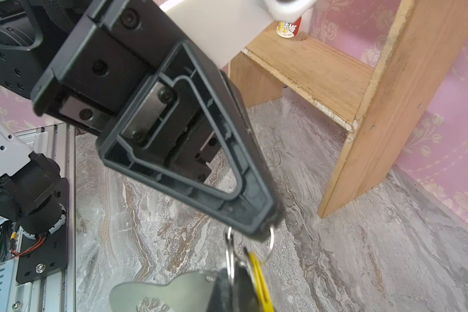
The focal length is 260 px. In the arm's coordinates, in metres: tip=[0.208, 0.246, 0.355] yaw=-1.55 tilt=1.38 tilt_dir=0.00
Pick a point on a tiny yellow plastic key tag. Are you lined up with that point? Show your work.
Tiny yellow plastic key tag: at (264, 304)
Going straight down, the gripper lands at: (228, 282)
Offset right in the image ≈ 0.010 m
Offset up in the image ≈ -0.012 m
Image right, in the arm's axes = (cos(yaw), sin(yaw)) = (cos(-1.55), sin(-1.55)) = (0.021, -1.000)
Image up, in the arm's axes = (-sin(yaw), cos(yaw)) = (1.000, 0.021)
Move = offset right × image right + offset up × image up = 0.010 × (0.021, -1.000) + (-0.012) × (1.000, 0.021) = (-0.012, -0.010) m
Target = tip + move = (0.208, 0.246) + (-0.012, -0.010) = (0.196, 0.236) m
Length of the move = √((-0.012)² + (-0.010)²) = 0.016 m
Lined up (within 0.02 m)? 0.016 < 0.02, so yes
